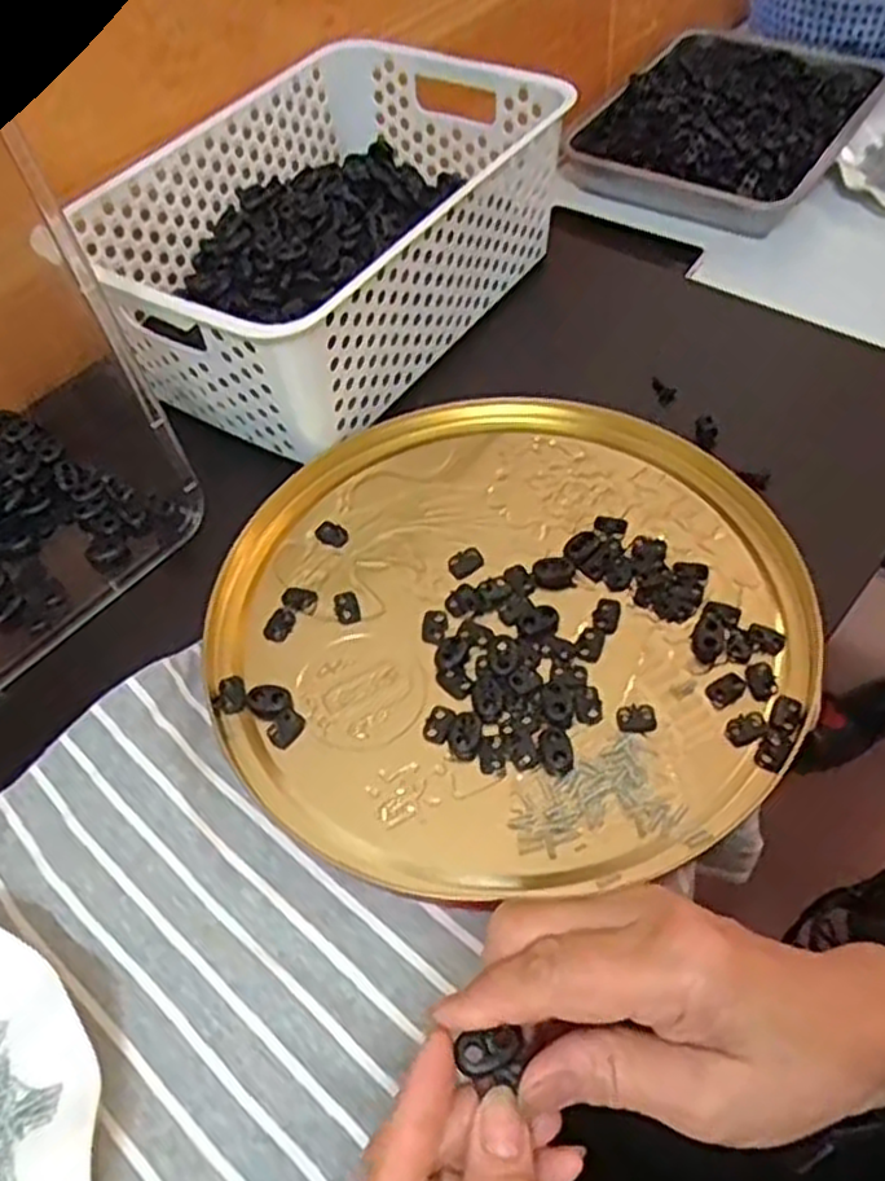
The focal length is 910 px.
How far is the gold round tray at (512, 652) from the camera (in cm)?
46.2
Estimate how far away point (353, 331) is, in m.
0.543
